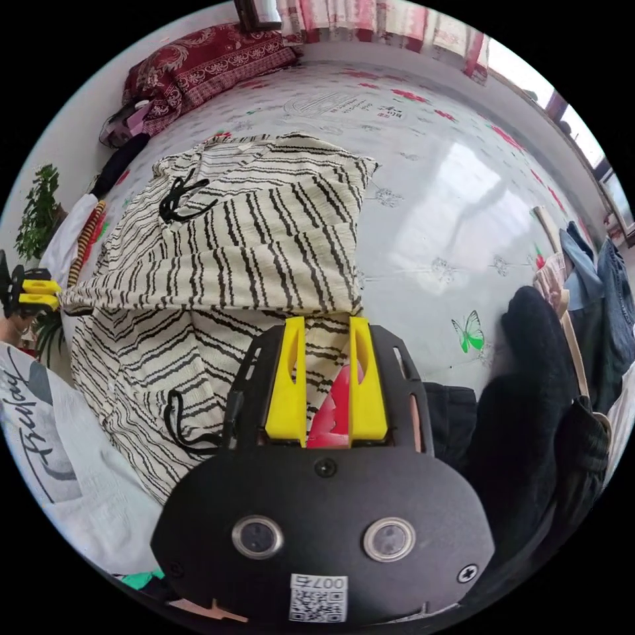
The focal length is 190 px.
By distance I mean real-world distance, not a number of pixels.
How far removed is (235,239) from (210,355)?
0.489 ft

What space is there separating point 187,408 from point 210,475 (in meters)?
0.215

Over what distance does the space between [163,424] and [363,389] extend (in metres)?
0.290

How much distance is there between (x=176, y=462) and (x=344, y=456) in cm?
30.1

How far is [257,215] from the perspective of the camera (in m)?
0.214

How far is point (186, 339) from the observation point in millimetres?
209

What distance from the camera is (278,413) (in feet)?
0.216

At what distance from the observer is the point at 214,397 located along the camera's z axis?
19.7cm

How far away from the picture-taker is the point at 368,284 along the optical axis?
0.664 ft

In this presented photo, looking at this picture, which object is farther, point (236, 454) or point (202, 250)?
point (202, 250)

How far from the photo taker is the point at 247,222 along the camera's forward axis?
0.214 m

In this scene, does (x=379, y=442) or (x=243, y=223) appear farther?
(x=243, y=223)

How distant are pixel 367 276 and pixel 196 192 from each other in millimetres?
348

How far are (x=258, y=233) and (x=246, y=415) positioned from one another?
0.703 feet

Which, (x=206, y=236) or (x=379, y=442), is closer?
(x=379, y=442)

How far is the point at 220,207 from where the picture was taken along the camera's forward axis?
22.1 cm

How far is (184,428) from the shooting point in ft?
0.610

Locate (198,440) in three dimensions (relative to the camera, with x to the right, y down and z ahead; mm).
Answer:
(-155, 149, 183)

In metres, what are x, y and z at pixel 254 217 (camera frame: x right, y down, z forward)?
(-0.085, -0.140, 0.214)

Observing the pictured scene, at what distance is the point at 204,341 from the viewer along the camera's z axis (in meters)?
0.208

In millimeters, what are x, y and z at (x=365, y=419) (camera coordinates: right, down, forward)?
(17, 35, 62)
